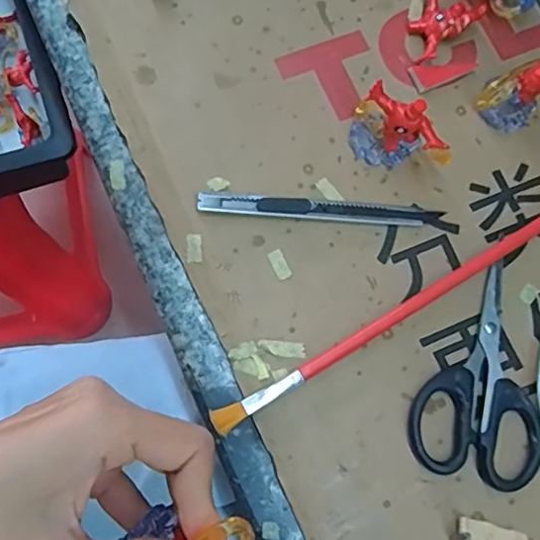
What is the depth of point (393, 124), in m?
0.295
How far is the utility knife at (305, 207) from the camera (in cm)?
31.5
